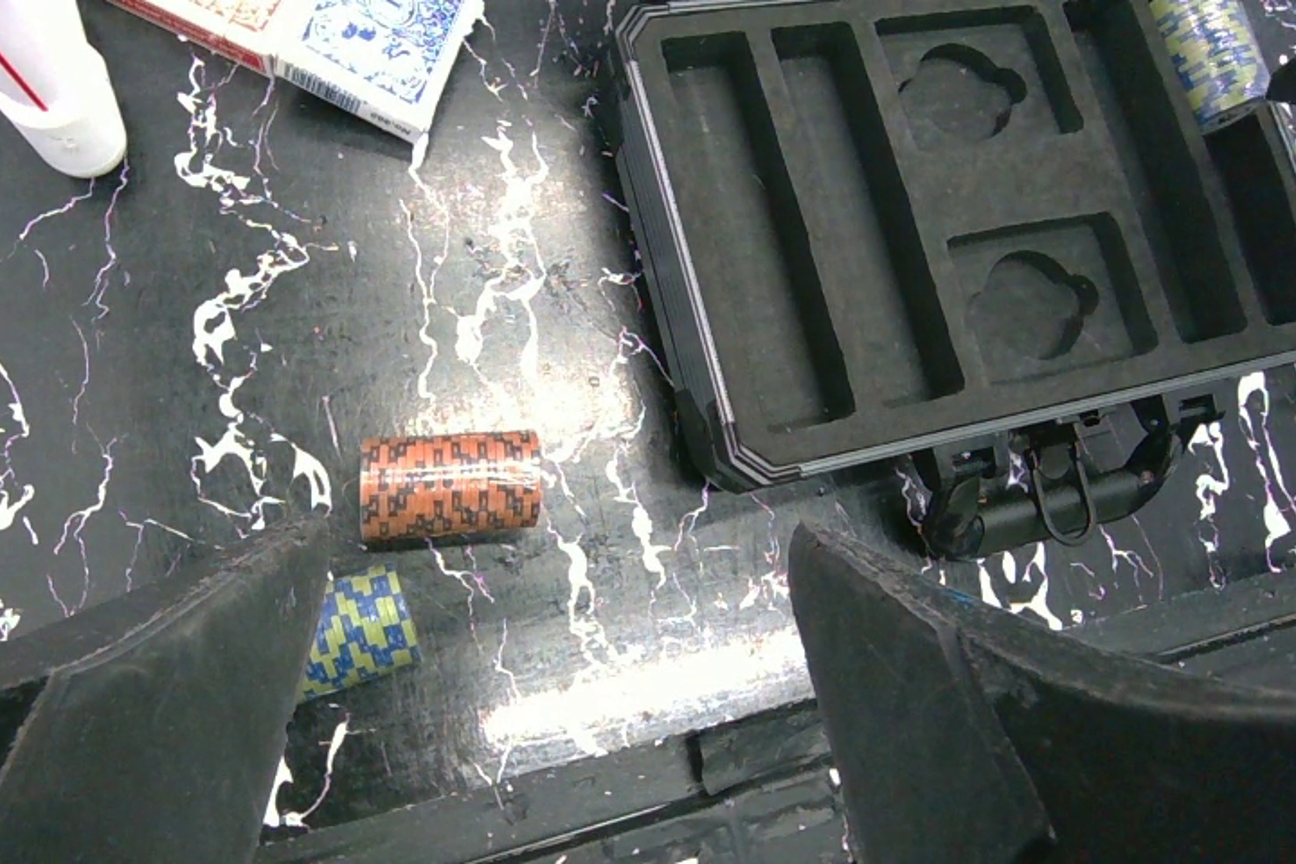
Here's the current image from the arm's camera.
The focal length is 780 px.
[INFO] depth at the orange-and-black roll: 29.0 centimetres.
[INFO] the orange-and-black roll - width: 3.7 centimetres.
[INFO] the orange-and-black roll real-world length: 6.7 centimetres.
